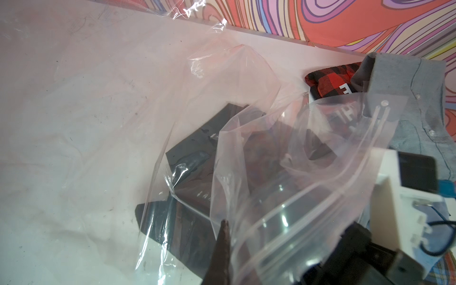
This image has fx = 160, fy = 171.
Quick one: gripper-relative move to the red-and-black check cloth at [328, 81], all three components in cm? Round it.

right by 25; up by 3; forward by 35

